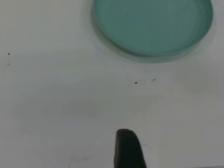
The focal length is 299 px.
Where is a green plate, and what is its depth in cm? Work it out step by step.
Pixel: (152, 9)
Edge pixels: (92, 9), (212, 9)
Span in pixels = 212 - 92 = 120 px
Real span ≈ 20.1 cm
Distance = focal length * real span / span in pixels = 299 * 20.1 / 120 = 50.1 cm
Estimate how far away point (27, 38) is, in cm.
50.9
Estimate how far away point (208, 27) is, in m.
0.49
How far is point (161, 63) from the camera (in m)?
0.48
